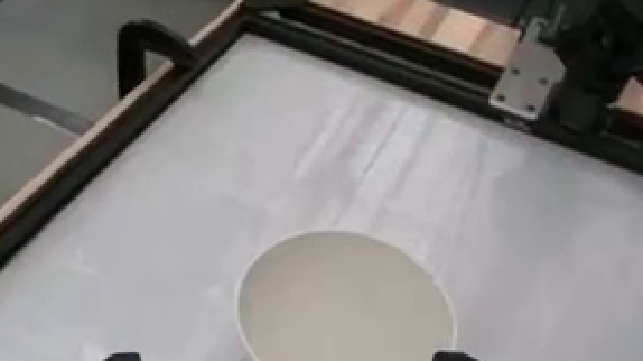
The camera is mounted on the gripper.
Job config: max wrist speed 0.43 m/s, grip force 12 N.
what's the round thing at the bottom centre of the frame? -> a bowl
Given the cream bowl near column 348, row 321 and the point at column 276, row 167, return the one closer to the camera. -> cream bowl near column 348, row 321
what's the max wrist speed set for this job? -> The max wrist speed is set to 0.43 m/s.
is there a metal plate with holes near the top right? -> Yes, there is.
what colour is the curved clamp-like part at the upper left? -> black
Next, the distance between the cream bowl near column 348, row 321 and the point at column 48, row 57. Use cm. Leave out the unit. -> 202.2
